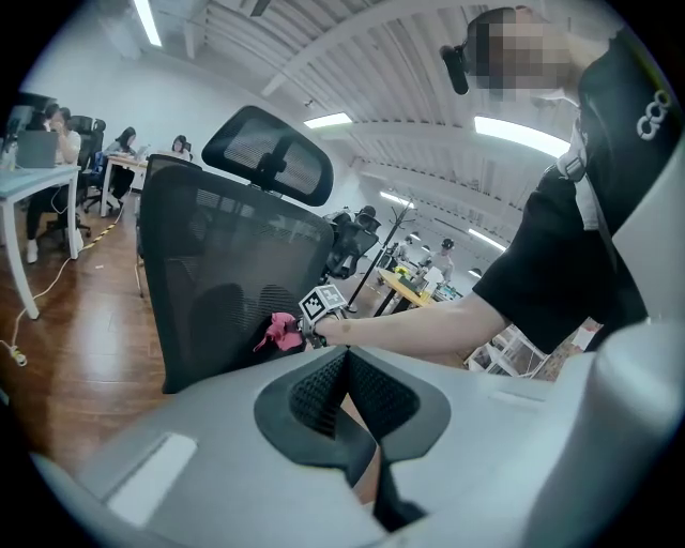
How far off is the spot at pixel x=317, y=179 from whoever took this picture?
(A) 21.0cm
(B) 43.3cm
B
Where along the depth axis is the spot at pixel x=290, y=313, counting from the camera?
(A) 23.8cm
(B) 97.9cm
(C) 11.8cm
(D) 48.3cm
D
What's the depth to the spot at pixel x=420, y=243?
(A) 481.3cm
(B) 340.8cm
A
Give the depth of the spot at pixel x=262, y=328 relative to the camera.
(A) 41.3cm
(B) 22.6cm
A
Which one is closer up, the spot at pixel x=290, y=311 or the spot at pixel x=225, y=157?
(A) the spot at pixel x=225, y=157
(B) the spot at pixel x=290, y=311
A
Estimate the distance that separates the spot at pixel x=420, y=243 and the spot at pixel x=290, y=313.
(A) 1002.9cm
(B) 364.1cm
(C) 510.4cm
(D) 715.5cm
C
